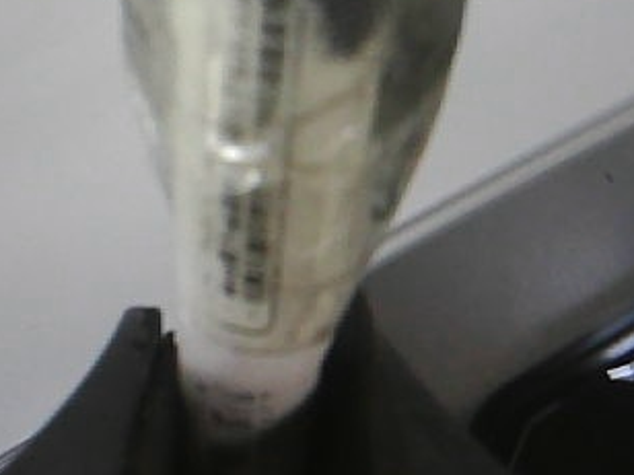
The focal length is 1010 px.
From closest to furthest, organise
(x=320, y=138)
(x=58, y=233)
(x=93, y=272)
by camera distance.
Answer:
(x=320, y=138) < (x=58, y=233) < (x=93, y=272)

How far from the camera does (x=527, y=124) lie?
13.91 inches

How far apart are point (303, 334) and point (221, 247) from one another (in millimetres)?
14

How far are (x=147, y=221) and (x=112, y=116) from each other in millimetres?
49

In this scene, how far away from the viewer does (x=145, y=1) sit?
0.069 metres

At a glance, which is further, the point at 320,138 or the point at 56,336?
the point at 56,336

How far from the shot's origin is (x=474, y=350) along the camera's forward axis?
1.085 m

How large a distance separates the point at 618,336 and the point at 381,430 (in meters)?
1.002

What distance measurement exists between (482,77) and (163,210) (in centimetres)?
10.9

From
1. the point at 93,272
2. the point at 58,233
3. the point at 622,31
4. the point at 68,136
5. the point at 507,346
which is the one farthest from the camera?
the point at 507,346

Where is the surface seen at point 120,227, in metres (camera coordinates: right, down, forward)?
(-0.059, -0.003, 0.299)

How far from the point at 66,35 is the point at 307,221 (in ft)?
0.566

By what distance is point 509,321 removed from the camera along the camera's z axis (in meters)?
1.083

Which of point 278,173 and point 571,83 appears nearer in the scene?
point 278,173

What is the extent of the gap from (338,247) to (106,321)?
0.862 feet

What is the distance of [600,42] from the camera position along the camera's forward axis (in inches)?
13.08

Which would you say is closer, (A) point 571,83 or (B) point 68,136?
(B) point 68,136

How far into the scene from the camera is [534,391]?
40.97 inches

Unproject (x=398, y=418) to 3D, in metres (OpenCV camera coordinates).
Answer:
(0.007, 0.016, 0.093)

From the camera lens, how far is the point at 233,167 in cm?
7.5

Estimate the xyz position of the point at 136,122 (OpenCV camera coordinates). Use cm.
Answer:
(-4.8, -3.1, 26.8)

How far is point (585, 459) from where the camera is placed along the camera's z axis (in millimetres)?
938

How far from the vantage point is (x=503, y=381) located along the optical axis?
1083mm
